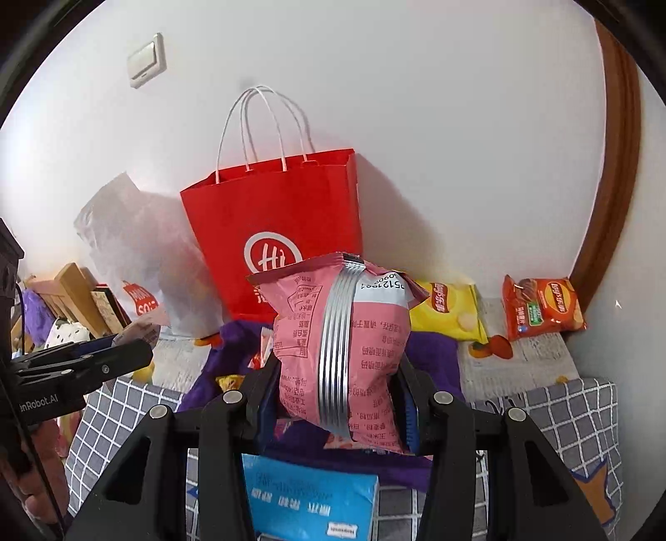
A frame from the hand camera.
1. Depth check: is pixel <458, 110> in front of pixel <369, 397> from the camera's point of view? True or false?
False.
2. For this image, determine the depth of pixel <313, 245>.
Pixel <313, 245> sits about 309 millimetres away.
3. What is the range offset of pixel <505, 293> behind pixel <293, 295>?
The gap is 295 millimetres.
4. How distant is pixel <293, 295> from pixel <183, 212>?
The distance is about 425 millimetres.
